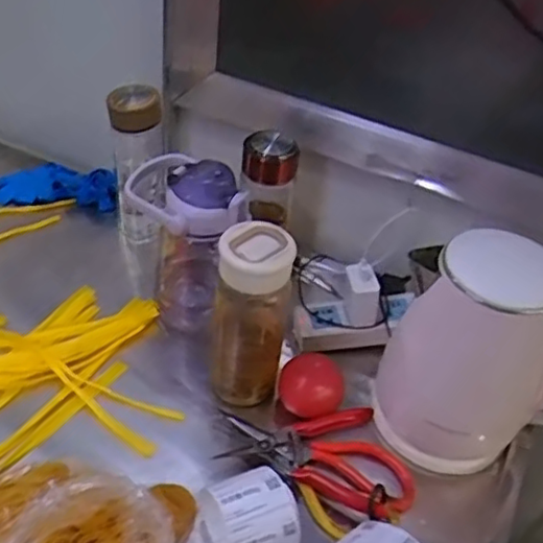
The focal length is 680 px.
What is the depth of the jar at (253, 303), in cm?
69.2
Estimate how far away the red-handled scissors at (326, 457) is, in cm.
68.3
